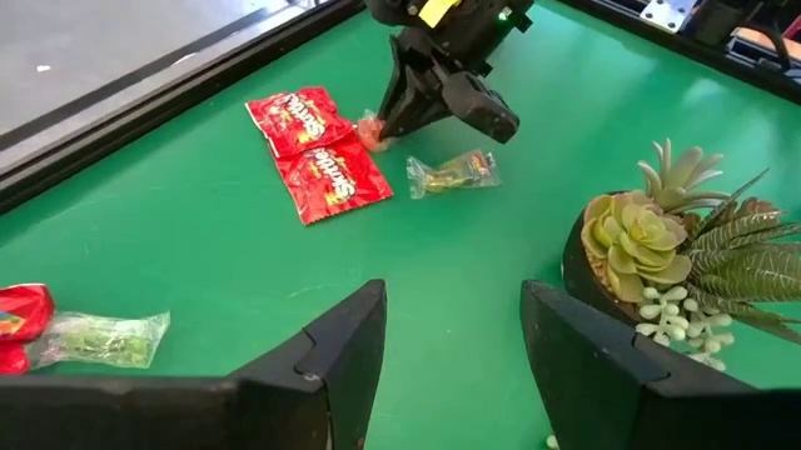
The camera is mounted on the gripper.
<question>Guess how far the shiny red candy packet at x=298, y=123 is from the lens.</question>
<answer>Close to 34.8 cm.</answer>
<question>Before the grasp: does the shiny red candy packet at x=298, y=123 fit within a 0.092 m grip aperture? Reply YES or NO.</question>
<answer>YES.</answer>
